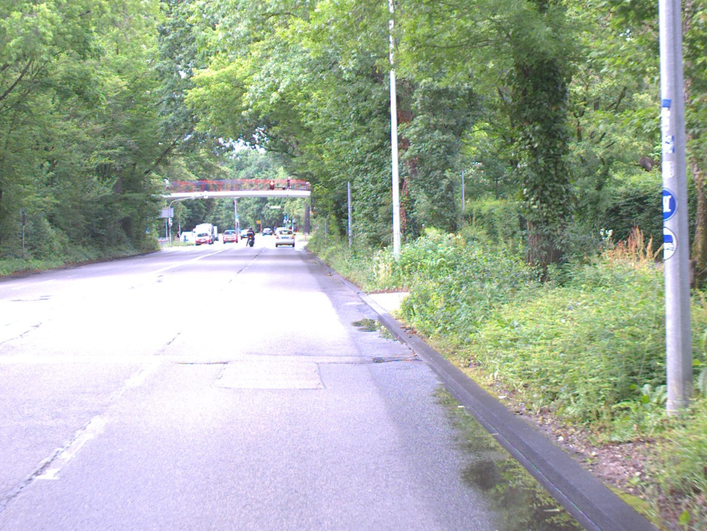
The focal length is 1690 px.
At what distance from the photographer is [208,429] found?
12.3 metres

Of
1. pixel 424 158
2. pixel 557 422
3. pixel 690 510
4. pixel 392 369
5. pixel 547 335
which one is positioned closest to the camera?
pixel 690 510

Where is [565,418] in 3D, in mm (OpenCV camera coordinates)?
(1493, 1073, 11976)

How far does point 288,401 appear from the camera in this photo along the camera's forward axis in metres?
14.4

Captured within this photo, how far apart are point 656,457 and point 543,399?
295cm

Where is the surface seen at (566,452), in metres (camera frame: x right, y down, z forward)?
(1.31, 1.14, 10.41)

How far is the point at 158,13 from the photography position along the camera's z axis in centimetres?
6111

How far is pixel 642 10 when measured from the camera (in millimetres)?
12258

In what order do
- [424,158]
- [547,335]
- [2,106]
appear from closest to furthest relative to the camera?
[547,335]
[424,158]
[2,106]

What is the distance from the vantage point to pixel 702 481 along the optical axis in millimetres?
8028

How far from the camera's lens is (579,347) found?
1274cm

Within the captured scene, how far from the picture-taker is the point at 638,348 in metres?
12.0

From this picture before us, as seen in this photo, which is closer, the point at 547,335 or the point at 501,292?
the point at 547,335

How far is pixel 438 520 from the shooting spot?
871 centimetres

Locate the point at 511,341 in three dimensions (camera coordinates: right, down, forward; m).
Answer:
(1.34, 0.64, 14.34)

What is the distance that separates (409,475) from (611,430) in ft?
4.91

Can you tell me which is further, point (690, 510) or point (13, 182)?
point (13, 182)

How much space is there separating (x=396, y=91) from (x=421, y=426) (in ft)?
95.7

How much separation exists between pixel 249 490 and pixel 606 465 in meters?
2.08

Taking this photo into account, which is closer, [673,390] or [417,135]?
[673,390]

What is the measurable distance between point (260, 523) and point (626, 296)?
7.34m

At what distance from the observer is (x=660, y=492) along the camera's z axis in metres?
8.20

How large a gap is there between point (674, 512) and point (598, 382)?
3040mm
